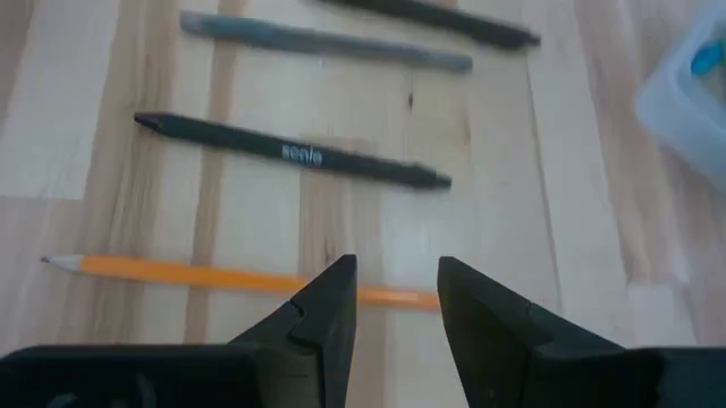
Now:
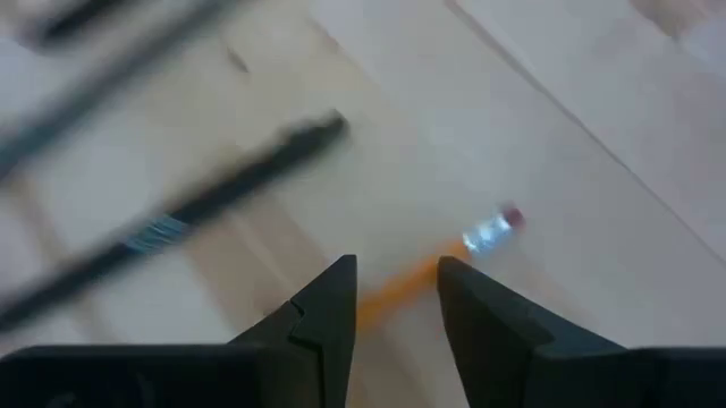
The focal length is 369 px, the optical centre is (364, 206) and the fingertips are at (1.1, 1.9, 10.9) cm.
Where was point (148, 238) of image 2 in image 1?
[294, 152]
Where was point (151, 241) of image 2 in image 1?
[295, 157]
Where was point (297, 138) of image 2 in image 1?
[419, 172]
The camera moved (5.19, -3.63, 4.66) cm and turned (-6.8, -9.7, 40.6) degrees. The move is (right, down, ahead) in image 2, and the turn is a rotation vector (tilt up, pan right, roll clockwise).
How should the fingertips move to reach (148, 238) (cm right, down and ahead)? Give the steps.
Same point in image 1: (294, 152)
Lens distortion: small
Corrected for the turn = (294, 152) rotated by (6.8, 9.7, -40.6) degrees = (319, 149)
Parallax in x = 319 - 148 = 171 px
Pixels from centre = 319 - 364 = -45 px
Depth = (focal length · move right - pixels from centre · move ahead) / parallax = (369 · 5.19 - (-45) · 4.66) / 171 = (1915.11 - (-209.7)) / 171 = 2124.81 / 171 = 12.4 cm
Right of the camera = (x - centre x) · depth / focal length = (148 - 364) · 12.4 / 369 = -7.3 cm
Down from the camera = (y - centre y) · depth / focal length = (238 - 206) · 12.4 / 369 = 1.1 cm
Offset = (right, down, depth) - fingertips = (-7.3, 1.1, 12.4) - (1.1, 1.9, 10.9) = (-8.4, -0.8, 1.5) cm
Is that point where the fingertips would close? no
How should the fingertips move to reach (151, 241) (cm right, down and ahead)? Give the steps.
Same point in image 1: (295, 157)
Lens distortion: small
Corrected for the turn = (295, 157) rotated by (6.8, 9.7, -40.6) degrees = (323, 152)
Parallax in x = 323 - 151 = 172 px
Pixels from centre = 323 - 364 = -41 px
Depth = (focal length · move right - pixels from centre · move ahead) / parallax = (369 · 5.19 - (-41) · 4.66) / 172 = (1915.11 - (-191.06)) / 172 = 2106.17 / 172 = 12.2 cm
Right of the camera = (x - centre x) · depth / focal length = (151 - 364) · 12.2 / 369 = -7.0 cm
Down from the camera = (y - centre y) · depth / focal length = (241 - 206) · 12.2 / 369 = 1.2 cm
Offset = (right, down, depth) - fingertips = (-7.0, 1.2, 12.2) - (1.1, 1.9, 10.9) = (-8.1, -0.7, 1.3) cm
Is that point where the fingertips would close? no
